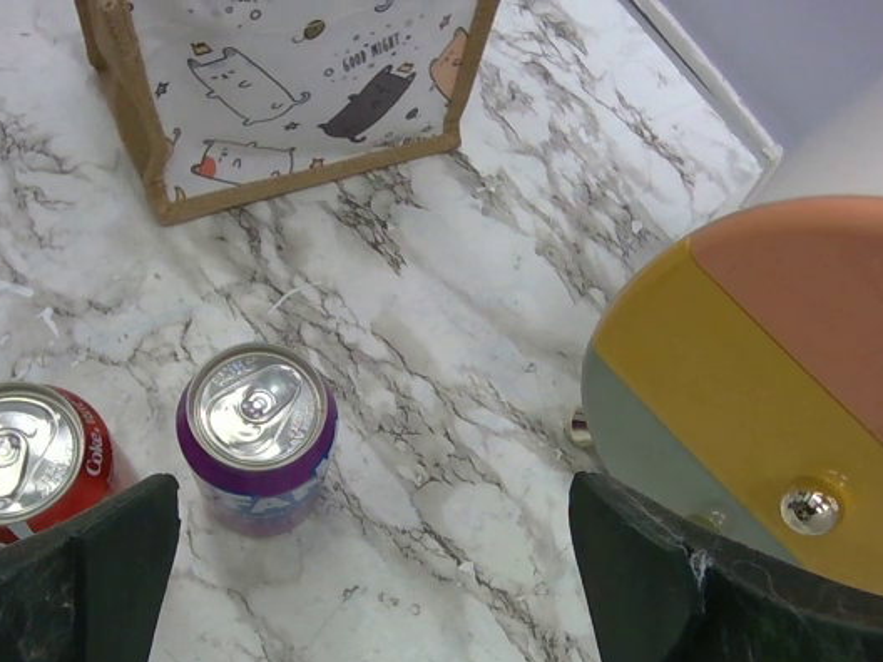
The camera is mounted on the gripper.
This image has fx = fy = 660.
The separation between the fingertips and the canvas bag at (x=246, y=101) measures 11 in.
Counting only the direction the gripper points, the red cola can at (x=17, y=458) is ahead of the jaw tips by 2 in.
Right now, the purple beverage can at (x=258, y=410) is 5 in from the gripper tips.
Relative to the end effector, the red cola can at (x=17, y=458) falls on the left.
